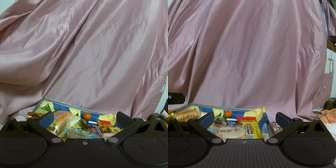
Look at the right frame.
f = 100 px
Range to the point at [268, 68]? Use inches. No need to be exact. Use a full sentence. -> The z-distance from the camera to the point at [268, 68] is 18 in.
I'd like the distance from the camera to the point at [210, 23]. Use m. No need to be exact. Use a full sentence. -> Seen from the camera, the point at [210, 23] lies at a depth of 0.32 m.
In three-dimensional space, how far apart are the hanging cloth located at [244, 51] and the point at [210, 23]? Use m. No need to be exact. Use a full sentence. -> The vector from the hanging cloth located at [244, 51] to the point at [210, 23] has a length of 0.21 m.
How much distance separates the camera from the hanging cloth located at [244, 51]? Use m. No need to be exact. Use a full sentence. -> The range from the camera to the hanging cloth located at [244, 51] is 0.44 m.
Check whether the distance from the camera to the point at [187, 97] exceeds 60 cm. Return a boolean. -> false
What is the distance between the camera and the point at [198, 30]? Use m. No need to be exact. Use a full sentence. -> The z-distance from the camera to the point at [198, 30] is 0.35 m.
